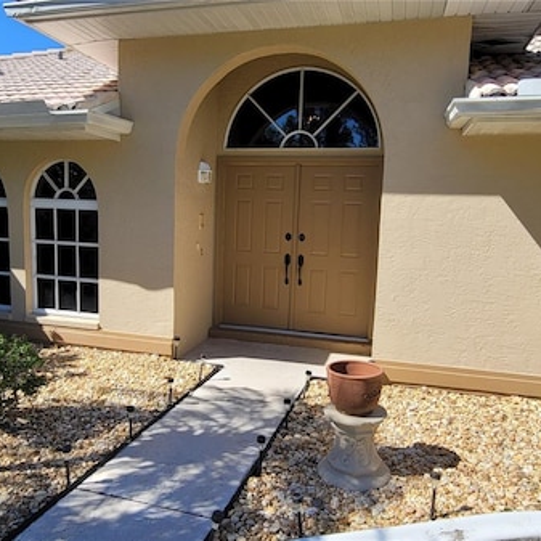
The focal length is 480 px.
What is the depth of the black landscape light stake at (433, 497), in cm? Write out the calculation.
Edges: (436, 469), (430, 520)
Physical span ≈ 37.7 cm
Apparent span = sqrt((436 - 430)^2 + (520 - 469)^2) = 51 px
Distance from the camera = focal length * physical span / apparent span = 480 * 37.7 / 51 = 354.8 cm
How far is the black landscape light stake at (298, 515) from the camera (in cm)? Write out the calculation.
Edges: (297, 494), (299, 537)
Physical span ≈ 33.1 cm
Apparent span = sqrt((299 - 297)^2 + (537 - 494)^2) = 43 px
Distance from the camera = focal length * physical span / apparent span = 480 * 33.1 / 43 = 369.5 cm
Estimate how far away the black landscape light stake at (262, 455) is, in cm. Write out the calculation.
Edges: (262, 433), (259, 476)
Physical span ≈ 39.1 cm
Apparent span = sqrt((262 - 259)^2 + (476 - 433)^2) = 43 px
Distance from the camera = focal length * physical span / apparent span = 480 * 39.1 / 43 = 436.5 cm
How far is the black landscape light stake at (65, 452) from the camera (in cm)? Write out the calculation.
Edges: (67, 442), (66, 486)
Physical span ≈ 36.2 cm
Apparent span = sqrt((67 - 66)^2 + (486 - 442)^2) = 44 px
Distance from the camera = focal length * physical span / apparent span = 480 * 36.2 / 44 = 394.9 cm
